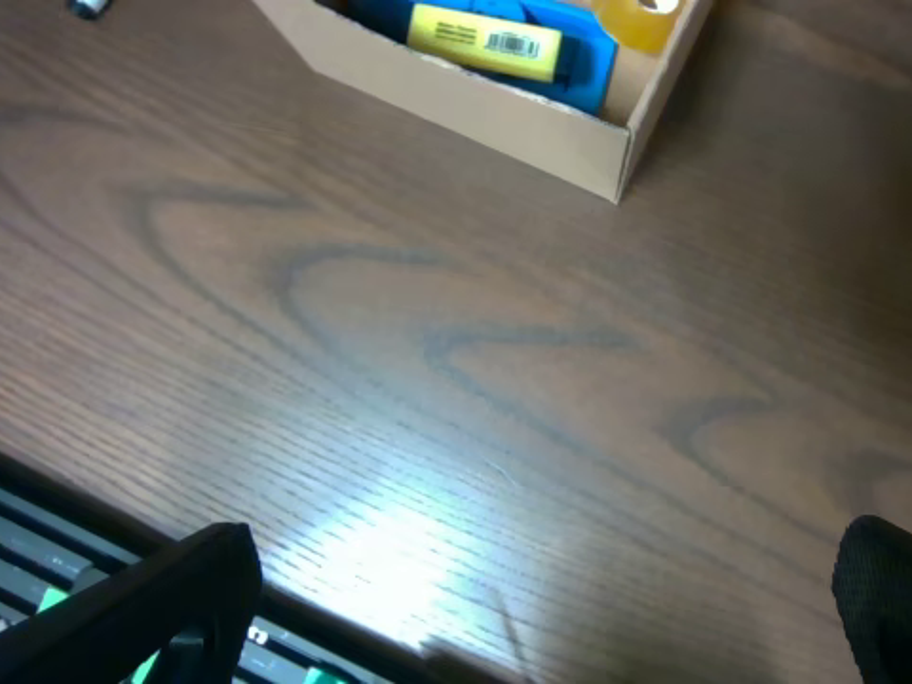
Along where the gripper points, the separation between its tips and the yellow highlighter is 26.4cm.
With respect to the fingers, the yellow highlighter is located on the left.
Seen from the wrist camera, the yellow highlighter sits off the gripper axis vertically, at 7.6cm up.
